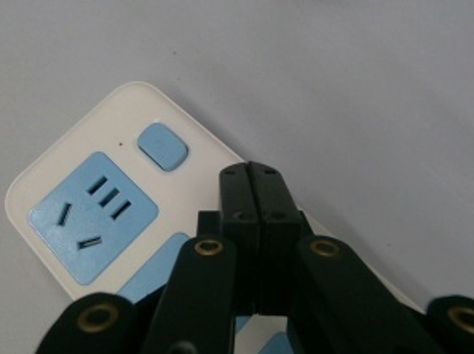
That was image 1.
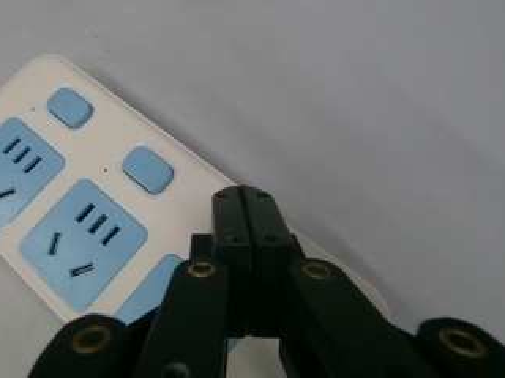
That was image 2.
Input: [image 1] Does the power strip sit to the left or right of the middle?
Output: left
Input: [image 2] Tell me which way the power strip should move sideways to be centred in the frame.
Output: right
